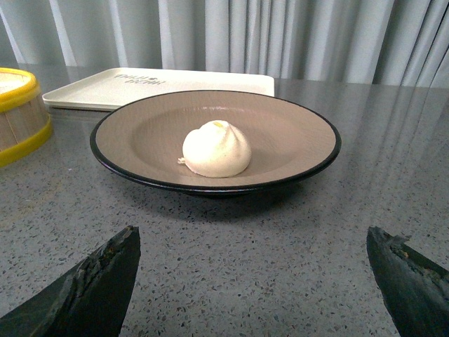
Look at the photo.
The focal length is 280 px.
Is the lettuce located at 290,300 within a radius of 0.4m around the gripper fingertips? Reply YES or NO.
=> I can't tell, because I don't see any lettuce.
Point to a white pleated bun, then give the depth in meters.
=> 216,147, 0.213m
